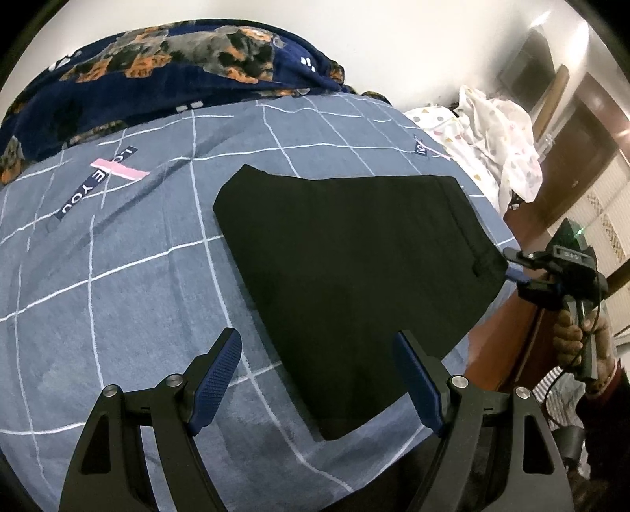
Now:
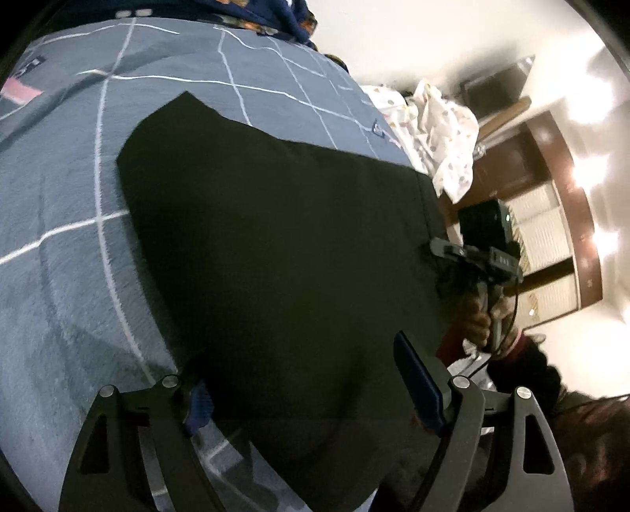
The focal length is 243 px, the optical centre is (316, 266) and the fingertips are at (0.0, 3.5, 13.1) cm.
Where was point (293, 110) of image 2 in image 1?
[331, 154]
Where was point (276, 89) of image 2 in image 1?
[316, 142]
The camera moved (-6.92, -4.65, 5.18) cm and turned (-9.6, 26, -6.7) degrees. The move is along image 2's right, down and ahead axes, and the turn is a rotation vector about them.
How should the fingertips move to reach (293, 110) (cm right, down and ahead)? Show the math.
Match in image 1: (331, 154)
Lens distortion: too large to triangulate
Depth ~ 22.3 cm
Right of the camera ~ -2.5 cm
Down from the camera ~ -17.0 cm
Offset = (right, down, depth) - fingertips = (-2.5, -17.0, 22.3) - (0.0, 3.5, 13.1) = (-2.5, -20.5, 9.2) cm
If I closed now, would that point be between the fingertips? no
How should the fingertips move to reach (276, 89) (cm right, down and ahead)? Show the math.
Match in image 1: (316, 142)
Lens distortion: too large to triangulate
Depth ~ 21.5 cm
Right of the camera ~ -4.4 cm
Down from the camera ~ -19.8 cm
Offset = (right, down, depth) - fingertips = (-4.4, -19.8, 21.5) - (0.0, 3.5, 13.1) = (-4.4, -23.3, 8.4) cm
If I closed now, would that point be between the fingertips? no
